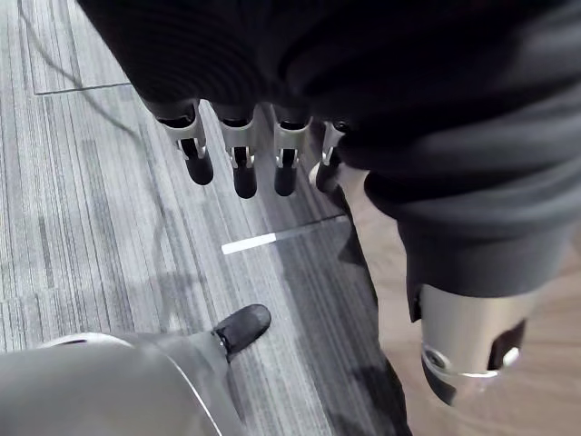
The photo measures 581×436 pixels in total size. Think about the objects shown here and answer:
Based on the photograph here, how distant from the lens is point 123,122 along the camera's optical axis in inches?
25.97

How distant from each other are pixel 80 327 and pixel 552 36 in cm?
67.1

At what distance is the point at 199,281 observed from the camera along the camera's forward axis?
570mm

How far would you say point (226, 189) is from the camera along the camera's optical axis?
0.650 m

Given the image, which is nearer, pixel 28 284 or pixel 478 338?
pixel 478 338

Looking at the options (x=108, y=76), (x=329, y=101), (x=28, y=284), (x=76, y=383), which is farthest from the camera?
(x=108, y=76)

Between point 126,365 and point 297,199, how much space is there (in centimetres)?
53.6

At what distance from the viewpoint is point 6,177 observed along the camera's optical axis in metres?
0.571

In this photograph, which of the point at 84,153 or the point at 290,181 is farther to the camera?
the point at 84,153

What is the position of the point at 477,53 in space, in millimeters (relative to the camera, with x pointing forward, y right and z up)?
(38, 25, 25)

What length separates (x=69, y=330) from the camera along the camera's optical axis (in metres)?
0.500

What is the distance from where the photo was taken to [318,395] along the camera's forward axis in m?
0.538

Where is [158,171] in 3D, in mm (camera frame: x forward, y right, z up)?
(635, -321, 131)

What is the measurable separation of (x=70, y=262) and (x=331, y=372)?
56.5 centimetres

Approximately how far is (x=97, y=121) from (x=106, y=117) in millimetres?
22

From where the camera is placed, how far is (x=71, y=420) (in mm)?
122

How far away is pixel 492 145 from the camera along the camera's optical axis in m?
0.042

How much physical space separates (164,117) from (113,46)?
0.042 meters

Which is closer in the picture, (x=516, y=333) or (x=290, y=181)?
(x=516, y=333)

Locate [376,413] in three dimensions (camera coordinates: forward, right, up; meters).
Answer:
(0.544, 0.160, -0.371)

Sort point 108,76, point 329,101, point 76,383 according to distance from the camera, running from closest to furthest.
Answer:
point 329,101 < point 76,383 < point 108,76

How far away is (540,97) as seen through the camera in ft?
0.118

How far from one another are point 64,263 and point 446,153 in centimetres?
69.1
